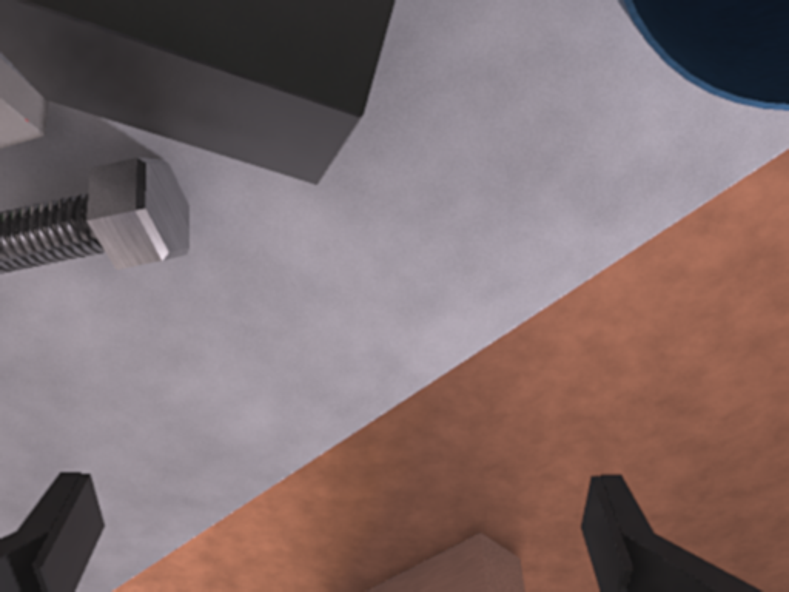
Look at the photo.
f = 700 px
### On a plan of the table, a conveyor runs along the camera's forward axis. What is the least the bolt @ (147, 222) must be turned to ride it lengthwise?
76 deg

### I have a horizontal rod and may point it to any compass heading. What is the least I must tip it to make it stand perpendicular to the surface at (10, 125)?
62 deg

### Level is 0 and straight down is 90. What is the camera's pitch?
52 deg

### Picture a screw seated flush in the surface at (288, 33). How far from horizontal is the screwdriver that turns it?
49 deg

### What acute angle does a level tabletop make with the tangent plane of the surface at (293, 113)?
49 deg

